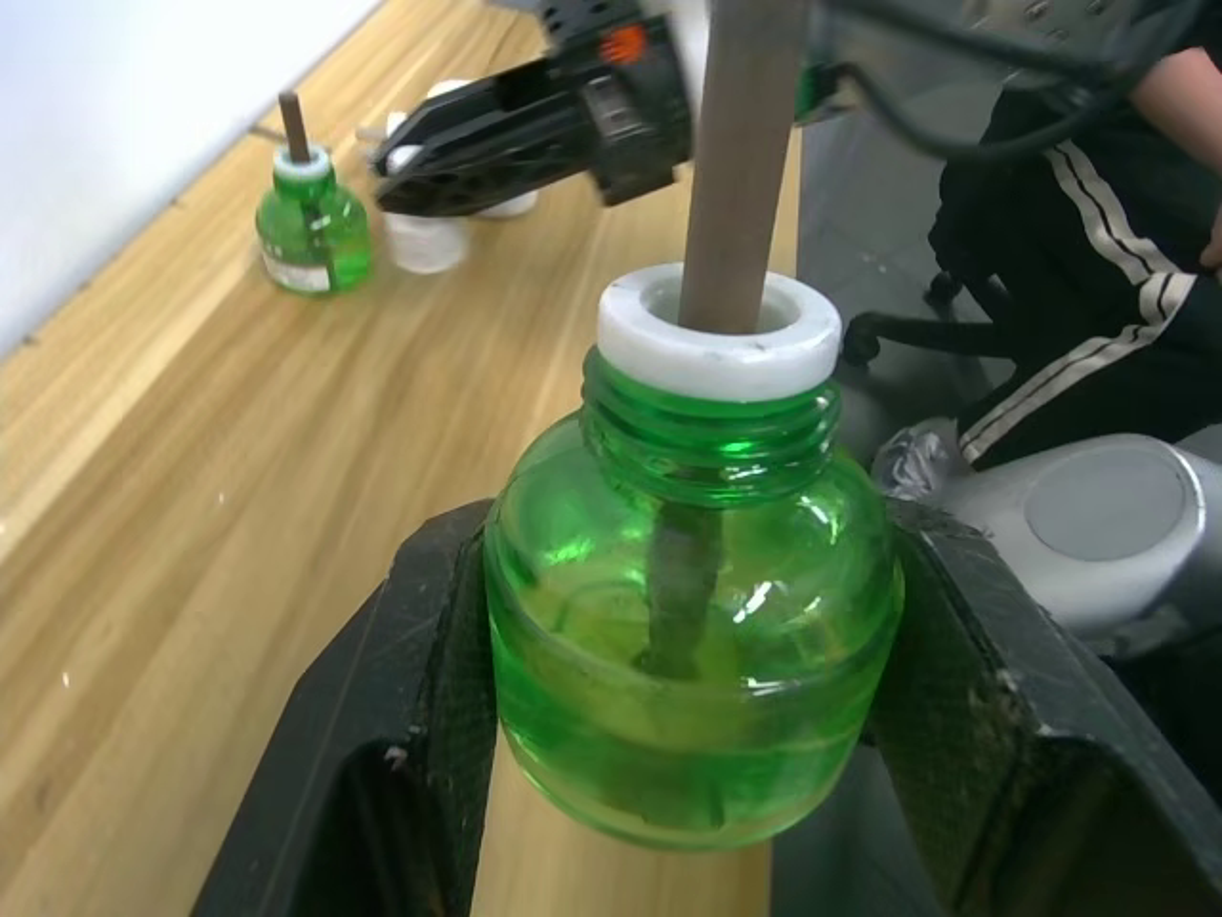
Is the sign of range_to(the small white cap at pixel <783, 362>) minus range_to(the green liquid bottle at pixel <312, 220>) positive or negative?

Negative.

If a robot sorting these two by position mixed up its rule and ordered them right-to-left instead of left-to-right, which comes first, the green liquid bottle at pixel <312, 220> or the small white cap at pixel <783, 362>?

The small white cap.

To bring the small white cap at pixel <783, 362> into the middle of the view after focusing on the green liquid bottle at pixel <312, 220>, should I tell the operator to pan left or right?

Right.

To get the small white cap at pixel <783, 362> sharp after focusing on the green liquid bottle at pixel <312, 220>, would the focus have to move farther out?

No.

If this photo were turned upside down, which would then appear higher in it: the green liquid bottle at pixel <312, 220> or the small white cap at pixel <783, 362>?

The small white cap.

